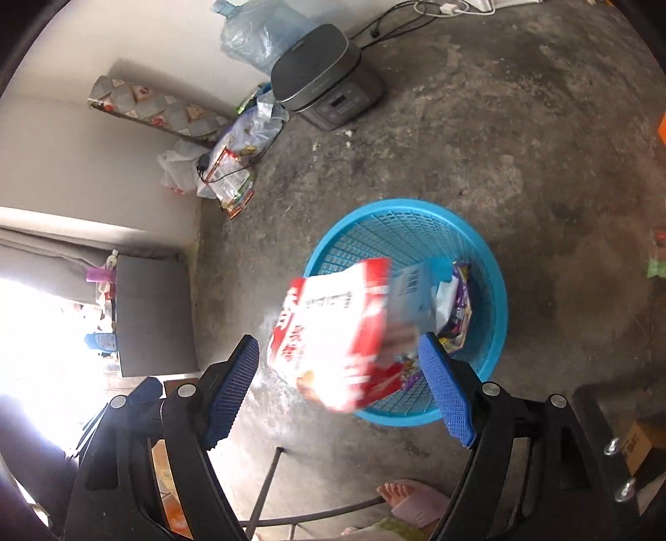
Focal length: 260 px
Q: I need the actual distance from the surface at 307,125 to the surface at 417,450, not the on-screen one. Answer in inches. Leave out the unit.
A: 36.1
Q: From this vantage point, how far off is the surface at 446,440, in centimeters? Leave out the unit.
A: 39.3
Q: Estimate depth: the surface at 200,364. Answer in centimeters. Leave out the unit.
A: 102.2
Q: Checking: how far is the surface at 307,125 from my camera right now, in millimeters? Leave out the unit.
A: 702
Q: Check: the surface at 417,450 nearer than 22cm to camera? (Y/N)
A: N
